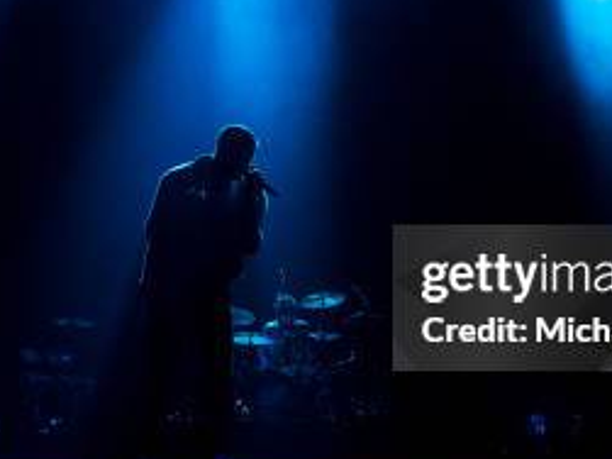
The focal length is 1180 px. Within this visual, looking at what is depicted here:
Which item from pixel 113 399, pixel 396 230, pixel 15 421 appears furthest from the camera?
pixel 396 230

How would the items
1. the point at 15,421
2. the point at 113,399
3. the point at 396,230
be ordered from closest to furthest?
the point at 113,399, the point at 15,421, the point at 396,230

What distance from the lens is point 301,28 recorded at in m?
12.9

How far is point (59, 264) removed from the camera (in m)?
12.7

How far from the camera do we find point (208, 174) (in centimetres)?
664

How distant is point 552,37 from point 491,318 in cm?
354

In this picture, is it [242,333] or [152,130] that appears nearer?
[242,333]

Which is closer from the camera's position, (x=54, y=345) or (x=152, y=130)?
(x=54, y=345)

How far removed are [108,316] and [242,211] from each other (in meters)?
6.12

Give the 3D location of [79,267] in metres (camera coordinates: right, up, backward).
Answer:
(-2.44, -0.41, -12.67)

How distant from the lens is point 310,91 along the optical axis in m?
12.8

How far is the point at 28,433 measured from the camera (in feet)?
30.4

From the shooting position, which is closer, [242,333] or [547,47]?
[242,333]

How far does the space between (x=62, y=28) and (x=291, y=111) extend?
2644 mm

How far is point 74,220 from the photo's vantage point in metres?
12.6

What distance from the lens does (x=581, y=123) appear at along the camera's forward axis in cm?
1241

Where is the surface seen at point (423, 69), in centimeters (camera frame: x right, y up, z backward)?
(125, 171, -1253)

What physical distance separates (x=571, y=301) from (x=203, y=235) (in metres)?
4.99

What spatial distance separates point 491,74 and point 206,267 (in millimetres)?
6510

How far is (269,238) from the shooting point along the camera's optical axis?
42.4 ft

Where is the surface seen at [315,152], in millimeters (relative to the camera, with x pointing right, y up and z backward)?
(106, 840, -12841)

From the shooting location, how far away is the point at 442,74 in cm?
1248

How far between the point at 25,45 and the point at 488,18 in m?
4.94
